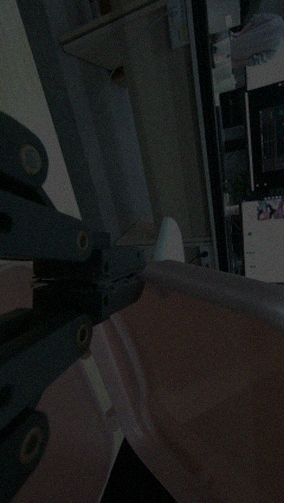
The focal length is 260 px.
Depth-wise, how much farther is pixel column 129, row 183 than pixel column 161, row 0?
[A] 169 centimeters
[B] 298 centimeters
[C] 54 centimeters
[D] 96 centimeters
D
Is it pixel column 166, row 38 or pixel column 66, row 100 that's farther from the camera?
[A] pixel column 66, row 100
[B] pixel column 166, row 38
A
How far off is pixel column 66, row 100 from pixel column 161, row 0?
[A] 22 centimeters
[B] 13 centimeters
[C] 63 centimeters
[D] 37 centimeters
C
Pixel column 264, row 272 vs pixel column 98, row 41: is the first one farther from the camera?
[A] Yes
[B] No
A
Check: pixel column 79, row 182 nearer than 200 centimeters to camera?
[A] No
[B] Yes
B
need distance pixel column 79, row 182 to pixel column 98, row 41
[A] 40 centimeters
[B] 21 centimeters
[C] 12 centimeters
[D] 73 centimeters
D
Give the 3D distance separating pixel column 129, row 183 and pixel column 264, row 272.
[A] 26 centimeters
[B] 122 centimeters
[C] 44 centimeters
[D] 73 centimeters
B
